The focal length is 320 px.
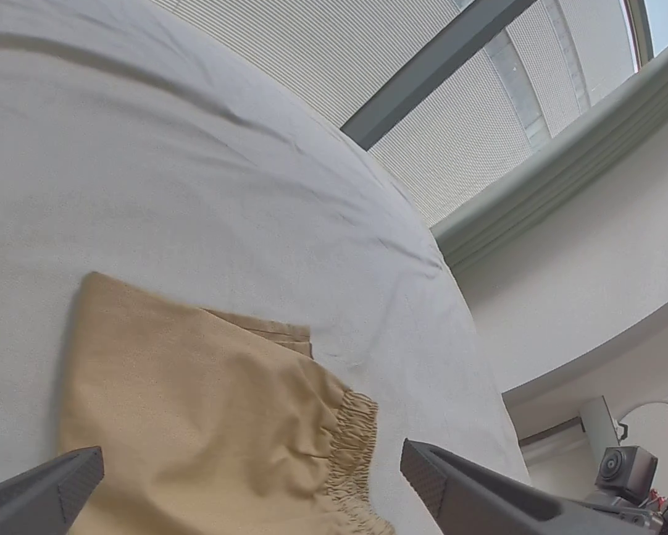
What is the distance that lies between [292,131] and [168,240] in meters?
0.561

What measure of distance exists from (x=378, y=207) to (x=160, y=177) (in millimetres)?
674

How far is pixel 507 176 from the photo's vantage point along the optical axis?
62.94 inches

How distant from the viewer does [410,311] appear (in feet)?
2.051

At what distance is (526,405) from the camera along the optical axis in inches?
80.94

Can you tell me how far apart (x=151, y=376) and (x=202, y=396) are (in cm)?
3.3

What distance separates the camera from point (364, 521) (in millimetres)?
200

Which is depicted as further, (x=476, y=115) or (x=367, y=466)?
(x=476, y=115)

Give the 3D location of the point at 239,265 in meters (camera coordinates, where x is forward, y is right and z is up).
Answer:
(0.315, -0.095, 0.002)

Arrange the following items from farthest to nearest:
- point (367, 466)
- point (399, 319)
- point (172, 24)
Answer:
point (172, 24) → point (399, 319) → point (367, 466)

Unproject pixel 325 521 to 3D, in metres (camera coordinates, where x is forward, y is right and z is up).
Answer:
(0.190, 0.004, -0.179)

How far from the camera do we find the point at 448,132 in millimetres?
1407

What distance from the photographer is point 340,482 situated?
22.6 centimetres

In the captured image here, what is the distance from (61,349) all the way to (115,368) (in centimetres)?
4.5

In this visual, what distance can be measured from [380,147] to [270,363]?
4.374ft

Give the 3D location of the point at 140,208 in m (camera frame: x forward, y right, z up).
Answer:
(0.252, -0.171, 0.057)

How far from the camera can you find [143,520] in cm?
10.3

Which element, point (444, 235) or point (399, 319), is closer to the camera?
point (399, 319)

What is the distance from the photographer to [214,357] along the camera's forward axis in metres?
0.192

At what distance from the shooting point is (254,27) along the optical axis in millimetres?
946

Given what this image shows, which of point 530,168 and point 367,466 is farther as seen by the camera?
point 530,168

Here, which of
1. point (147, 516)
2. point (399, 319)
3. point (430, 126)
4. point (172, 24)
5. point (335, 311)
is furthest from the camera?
point (430, 126)

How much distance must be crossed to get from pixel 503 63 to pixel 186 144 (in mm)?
1424
